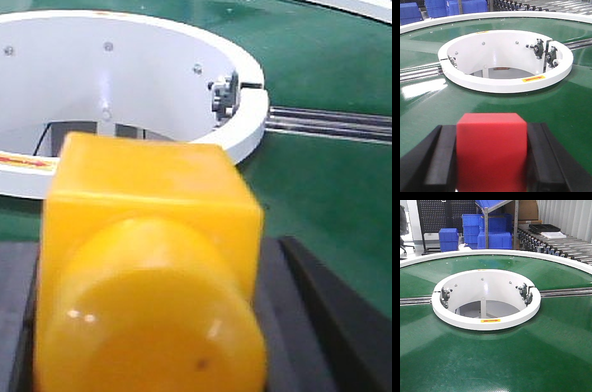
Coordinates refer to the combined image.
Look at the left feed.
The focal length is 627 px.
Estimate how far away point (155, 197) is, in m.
0.097
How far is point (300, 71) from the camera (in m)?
1.125
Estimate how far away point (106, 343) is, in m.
0.084
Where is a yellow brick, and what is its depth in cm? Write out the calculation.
Position in the image: (154, 216)
Edges: (37, 287), (254, 287)
Span in pixels = 254 - 37 = 217 px
Physical span ≈ 3.3 cm
Depth = focal length · physical span / span in pixels = 627 · 3.3 / 217 = 9.5 cm
